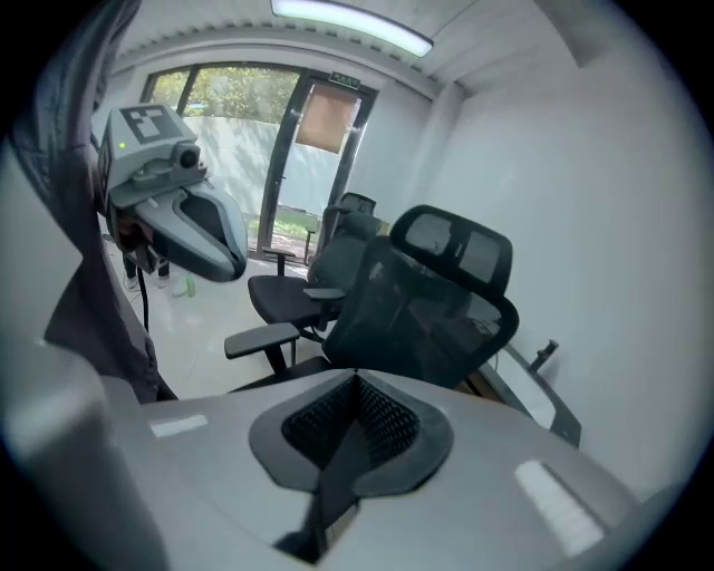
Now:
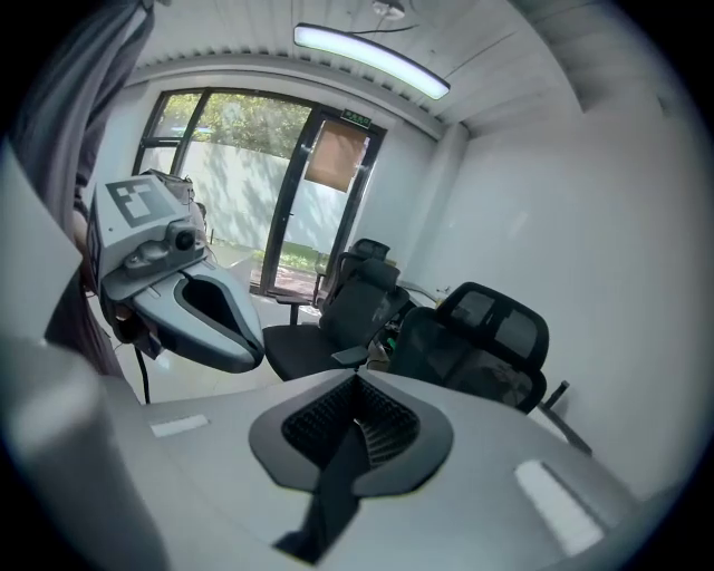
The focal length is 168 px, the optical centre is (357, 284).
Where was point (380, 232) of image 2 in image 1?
[373, 192]
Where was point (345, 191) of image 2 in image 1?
[337, 152]
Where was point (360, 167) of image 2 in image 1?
[352, 129]
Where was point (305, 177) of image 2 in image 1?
[296, 141]
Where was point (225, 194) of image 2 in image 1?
[218, 161]
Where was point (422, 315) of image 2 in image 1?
[381, 243]
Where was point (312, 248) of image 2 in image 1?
[307, 211]
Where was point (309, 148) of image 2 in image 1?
[299, 113]
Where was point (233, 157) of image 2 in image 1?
[224, 126]
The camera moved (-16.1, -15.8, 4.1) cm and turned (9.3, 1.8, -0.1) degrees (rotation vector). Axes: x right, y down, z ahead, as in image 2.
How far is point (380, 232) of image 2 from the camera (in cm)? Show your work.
In image 1: (373, 192)
Lens distortion: too large to triangulate
Estimated depth ~ 206.5 cm
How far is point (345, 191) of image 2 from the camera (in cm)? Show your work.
In image 1: (337, 152)
Lens distortion: too large to triangulate
Estimated depth ~ 210.8 cm
